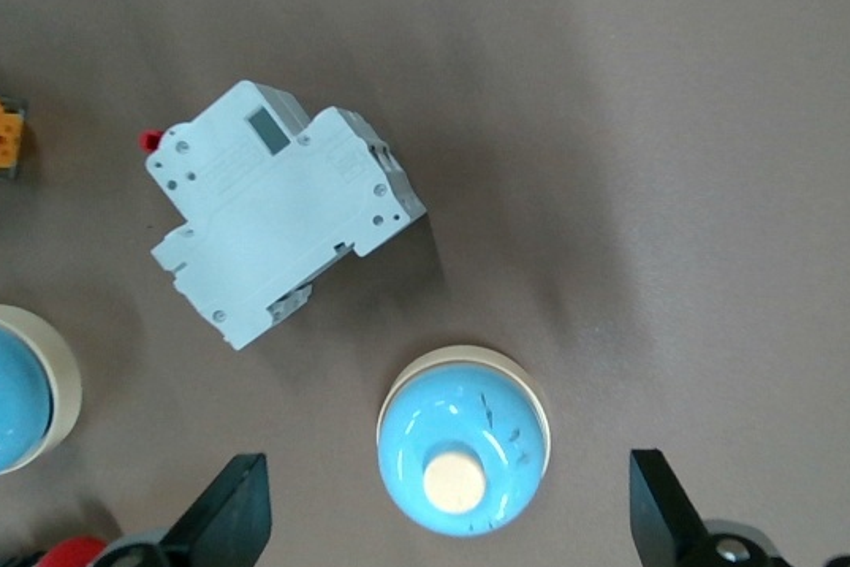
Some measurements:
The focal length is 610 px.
Would a small leftward step of the gripper, as seen by the wrist camera, shrink its side-to-side gap to the grey circuit breaker?
Yes.

Working rightmost-first in the camera view, which should be grasped before the other, the grey circuit breaker or the blue bell?
The blue bell.

